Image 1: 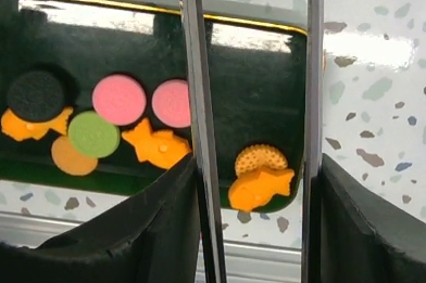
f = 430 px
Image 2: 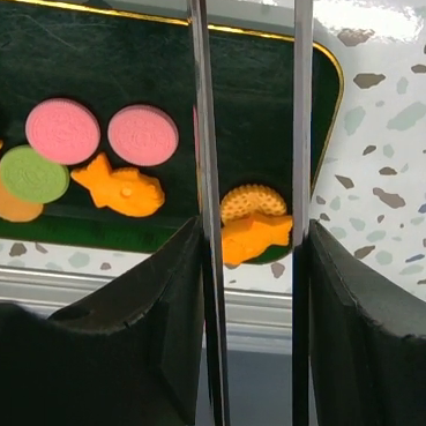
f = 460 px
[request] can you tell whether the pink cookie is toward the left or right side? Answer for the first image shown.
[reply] left
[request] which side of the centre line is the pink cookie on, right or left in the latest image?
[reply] left
